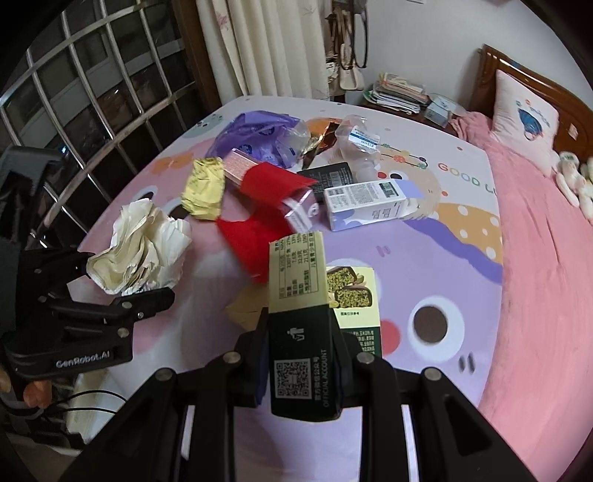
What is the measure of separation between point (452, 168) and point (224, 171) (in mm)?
352

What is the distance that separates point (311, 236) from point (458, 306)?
0.189 meters

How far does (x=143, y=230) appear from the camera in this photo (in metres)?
0.126

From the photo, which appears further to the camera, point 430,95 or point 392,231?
point 430,95

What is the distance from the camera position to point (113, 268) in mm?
108

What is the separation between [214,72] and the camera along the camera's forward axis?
48.3 centimetres

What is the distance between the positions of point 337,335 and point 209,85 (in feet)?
2.786

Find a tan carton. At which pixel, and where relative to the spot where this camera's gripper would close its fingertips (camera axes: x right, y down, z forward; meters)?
[245, 312], offset (-0.045, 0.013, 0.057)

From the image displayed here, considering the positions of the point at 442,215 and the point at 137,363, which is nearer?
the point at 137,363

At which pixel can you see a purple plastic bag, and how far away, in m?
(256,134), 0.270 m

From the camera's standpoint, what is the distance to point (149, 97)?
0.453m

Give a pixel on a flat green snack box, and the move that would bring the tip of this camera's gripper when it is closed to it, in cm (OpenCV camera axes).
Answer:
(356, 297), offset (4.0, -0.6, 2.5)

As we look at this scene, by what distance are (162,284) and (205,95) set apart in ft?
2.531

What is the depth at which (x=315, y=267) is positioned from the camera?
10.2 cm

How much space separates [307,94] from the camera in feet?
2.173

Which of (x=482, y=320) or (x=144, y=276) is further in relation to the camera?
(x=482, y=320)

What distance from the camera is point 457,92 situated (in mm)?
739

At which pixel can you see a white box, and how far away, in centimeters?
(367, 204), 22.0 centimeters

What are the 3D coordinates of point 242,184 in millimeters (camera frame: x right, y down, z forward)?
(-57, -73, 227)

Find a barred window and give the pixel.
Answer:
[74,104]

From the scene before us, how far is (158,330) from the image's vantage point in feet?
0.683

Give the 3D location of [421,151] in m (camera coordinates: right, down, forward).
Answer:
(0.216, -0.177, 0.321)

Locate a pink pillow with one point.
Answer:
(526, 115)
